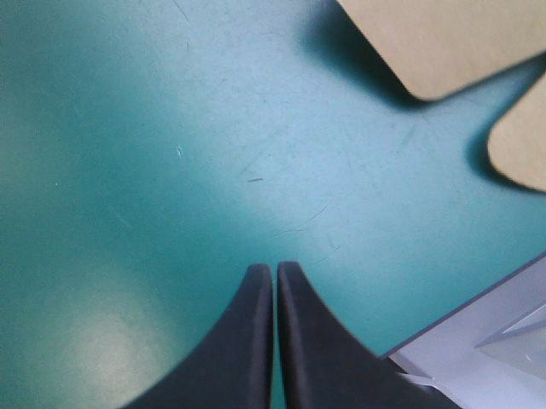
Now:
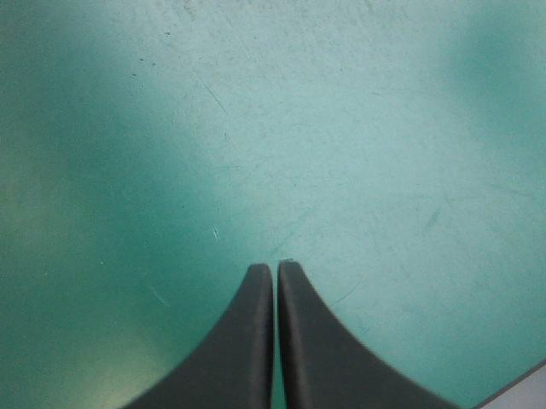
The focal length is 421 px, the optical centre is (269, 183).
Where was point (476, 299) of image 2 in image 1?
[447, 216]
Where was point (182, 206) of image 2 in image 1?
[143, 124]
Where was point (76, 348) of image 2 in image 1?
[33, 272]
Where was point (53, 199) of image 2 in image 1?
out of view
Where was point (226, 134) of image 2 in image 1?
[189, 43]
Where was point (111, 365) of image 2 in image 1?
[72, 288]
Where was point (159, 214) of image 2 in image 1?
[117, 132]
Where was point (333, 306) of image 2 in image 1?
[303, 225]
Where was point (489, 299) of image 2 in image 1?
[460, 215]
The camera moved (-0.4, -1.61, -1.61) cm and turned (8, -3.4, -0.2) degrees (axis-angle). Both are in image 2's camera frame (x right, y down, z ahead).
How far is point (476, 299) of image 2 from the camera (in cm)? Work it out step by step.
Match in image 1: (447, 216)
Lens distortion: small
With the camera's turn undone = (447, 216) rotated by (-8, 3.4, 0.2) degrees = (481, 279)
Disparity in y = 279 - 299 = -20 px
Pixels from centre = 279 - 183 = 96 px
Depth = (focal length * move down - pixels from centre * move ahead) / disparity = (421 * (-1.61) - 96 * (-1.61)) / (-20) = (-677.81 - (-154.56)) / (-20) = -523.25 / (-20) = 26.2 cm
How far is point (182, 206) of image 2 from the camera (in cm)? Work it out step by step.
Match in image 1: (143, 124)
Lens distortion: small
With the camera's turn undone = (143, 124) rotated by (-8, 3.4, 0.2) degrees = (171, 183)
Disparity in y = 183 - 206 = -23 px
Pixels from centre = 183 - 183 = 0 px
Depth = (focal length * move down - pixels from centre * move ahead) / disparity = (421 * (-1.61) - 0 * (-1.61)) / (-23) = (-677.81 - 0) / (-23) = -677.81 / (-23) = 29.5 cm
